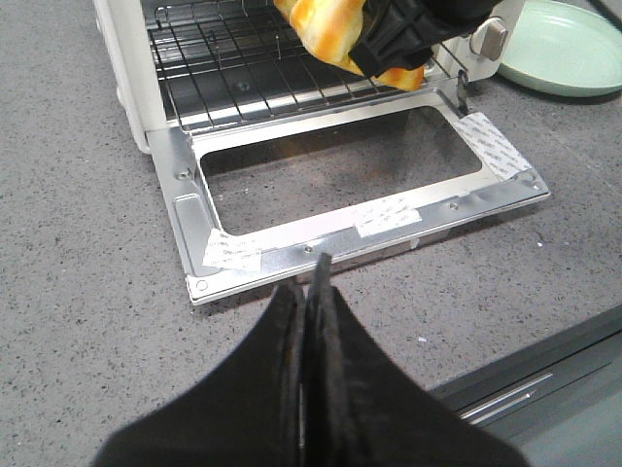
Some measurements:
### In this picture, how far from the camera is the spot at column 141, row 36, in inches? A rough figure will do. Just the number.
13

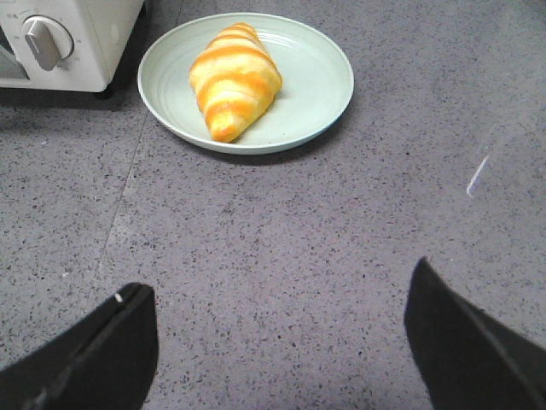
### In this picture, how far from the camera is the spot at column 525, row 165, in inches? A rough figure will do. Just the number.
14

